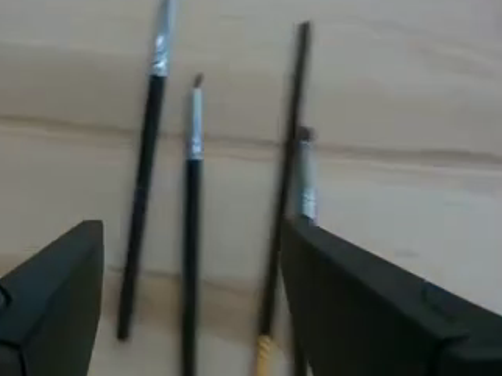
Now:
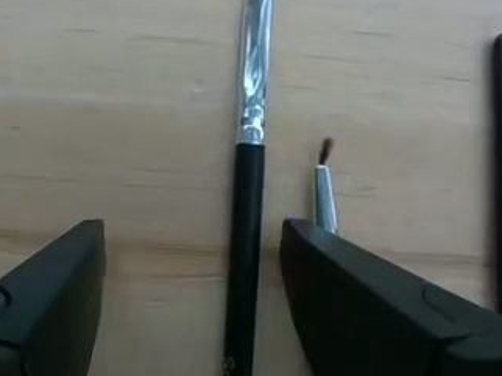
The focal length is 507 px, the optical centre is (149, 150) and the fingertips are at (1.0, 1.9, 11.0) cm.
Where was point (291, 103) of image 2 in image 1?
[182, 53]
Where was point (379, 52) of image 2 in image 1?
[235, 27]
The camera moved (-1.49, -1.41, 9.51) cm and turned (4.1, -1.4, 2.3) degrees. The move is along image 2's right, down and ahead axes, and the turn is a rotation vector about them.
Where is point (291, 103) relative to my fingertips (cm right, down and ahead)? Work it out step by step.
Same point in image 1: (182, 53)
Lens distortion: small
Without the rotation = (182, 53) rotated by (-4.1, 1.4, -2.3) degrees = (191, 89)
Disparity in x = 191 - 291 = -100 px
Pixels from centre = 191 - 149 = 42 px
Depth = (focal length · move right - pixels from centre · move ahead) / disparity = (507 · (-1.49) - 42 · 9.51) / (-100) = (-755.43 - 399.42) / (-100) = -1154.85 / (-100) = 11.5 cm
Right of the camera = (x - centre x) · depth / focal length = (291 - 149) · 11.5 / 507 = 3.2 cm
Down from the camera = (y - centre y) · depth / focal length = (103 - 150) · 11.5 / 507 = -1.1 cm
From the fingertips = (right, down, depth) - fingertips = (3.2, -1.1, 11.5) - (1.0, 1.9, 11.0) = (2.2, -3.0, 0.5) cm
If I closed now, would that point be between the fingertips? no
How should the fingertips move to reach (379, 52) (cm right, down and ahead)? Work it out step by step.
Same point in image 1: (235, 27)
Lens distortion: small
Without the rotation = (235, 27) rotated by (-4.1, 1.4, -2.3) degrees = (242, 61)
Disparity in x = 242 - 379 = -137 px
Pixels from centre = 242 - 149 = 93 px
Depth = (focal length · move right - pixels from centre · move ahead) / disparity = (507 · (-1.49) - 93 · 9.51) / (-137) = (-755.43 - 884.43) / (-137) = -1639.86 / (-137) = 12.0 cm
Right of the camera = (x - centre x) · depth / focal length = (379 - 149) · 12.0 / 507 = 5.4 cm
Down from the camera = (y - centre y) · depth / focal length = (52 - 150) · 12.0 / 507 = -2.3 cm
From the fingertips = (right, down, depth) - fingertips = (5.4, -2.3, 12.0) - (1.0, 1.9, 11.0) = (4.4, -4.2, 1.0) cm
If I closed now, would that point be between the fingertips? no
